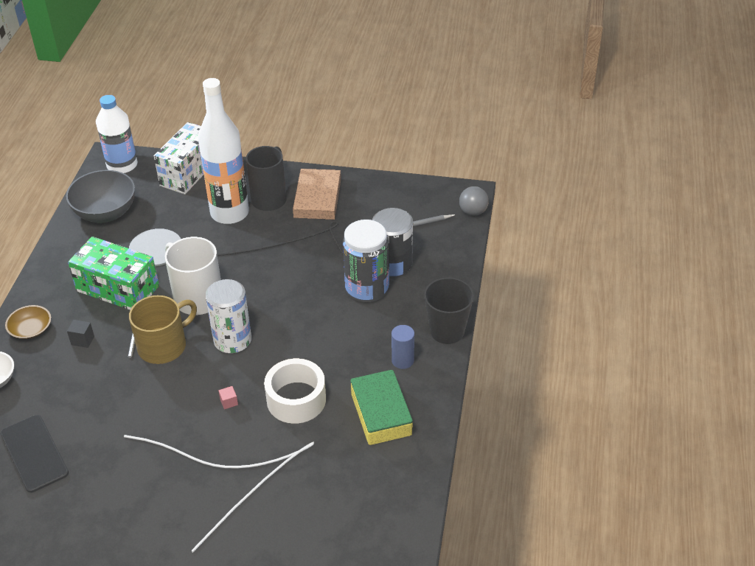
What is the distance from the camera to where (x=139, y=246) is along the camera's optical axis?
210.2cm

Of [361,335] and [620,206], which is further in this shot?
[620,206]

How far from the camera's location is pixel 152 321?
6.354 ft

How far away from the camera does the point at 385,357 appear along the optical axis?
1903mm

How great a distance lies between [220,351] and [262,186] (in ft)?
1.239

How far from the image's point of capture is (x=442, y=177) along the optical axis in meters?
2.242

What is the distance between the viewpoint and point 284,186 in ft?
7.108

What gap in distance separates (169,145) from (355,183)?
0.376 meters

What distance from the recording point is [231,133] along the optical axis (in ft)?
6.636

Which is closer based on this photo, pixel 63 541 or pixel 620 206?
pixel 63 541

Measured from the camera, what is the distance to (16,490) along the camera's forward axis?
1.719 metres

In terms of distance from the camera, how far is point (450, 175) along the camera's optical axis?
332.8 cm

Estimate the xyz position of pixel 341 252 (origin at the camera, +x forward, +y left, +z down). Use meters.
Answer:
(2.086, 0.069, -0.058)

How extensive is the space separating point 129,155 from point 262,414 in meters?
0.712

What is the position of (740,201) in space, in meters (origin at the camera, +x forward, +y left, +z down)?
(3.225, -1.056, -0.237)

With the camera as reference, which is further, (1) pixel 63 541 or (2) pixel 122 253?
(2) pixel 122 253

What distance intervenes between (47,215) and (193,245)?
1.401 m

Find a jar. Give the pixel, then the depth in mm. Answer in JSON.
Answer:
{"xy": [366, 261], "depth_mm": 1916}
